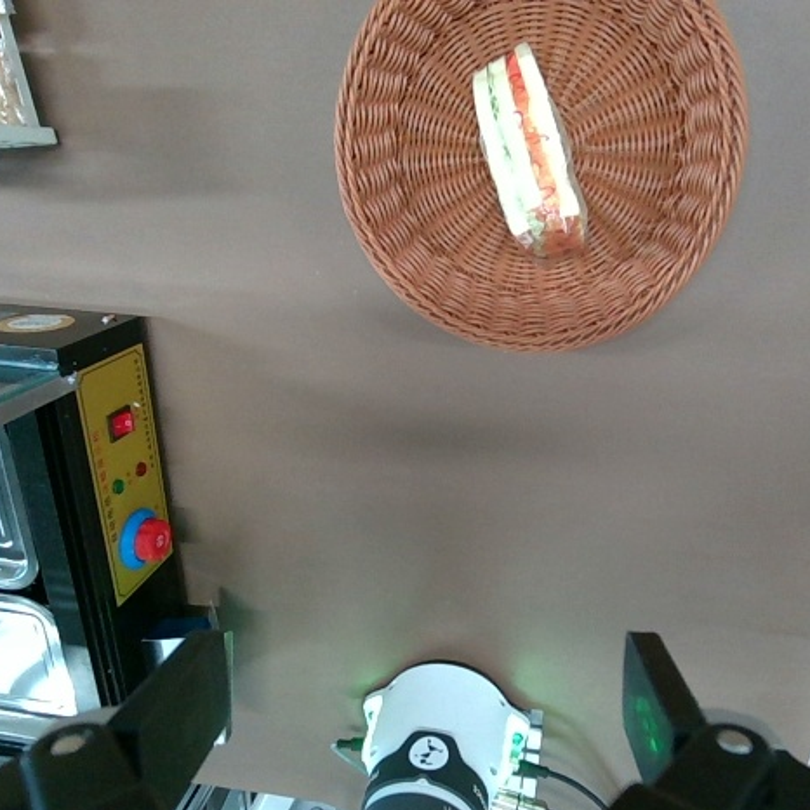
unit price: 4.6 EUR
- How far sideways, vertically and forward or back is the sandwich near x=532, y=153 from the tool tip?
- 48 millimeters right, 183 millimeters up and 314 millimeters forward
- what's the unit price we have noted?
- 4.6 EUR
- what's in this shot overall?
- A top-down view of a greyish surface with a wrapped sandwich in a wicker basket, a black machine with a yellow control panel on the left, and part of a white robot arm at the bottom.
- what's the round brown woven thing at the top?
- It's a wicker basket.
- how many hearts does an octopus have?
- An octopus has three hearts.
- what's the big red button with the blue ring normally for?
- stopping the machine in an emergency
